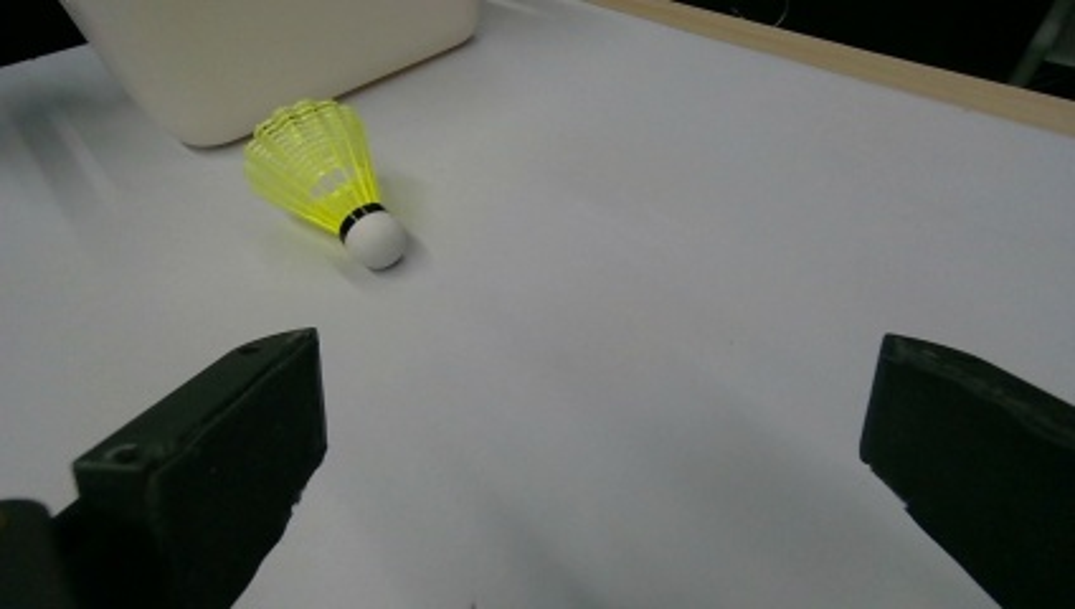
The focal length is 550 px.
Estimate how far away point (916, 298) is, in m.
0.223
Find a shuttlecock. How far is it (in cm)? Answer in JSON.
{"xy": [328, 178], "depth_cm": 25.7}
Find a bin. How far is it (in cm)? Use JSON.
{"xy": [272, 59], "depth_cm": 33.9}
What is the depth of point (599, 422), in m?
0.197
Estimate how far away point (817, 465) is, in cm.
17.9
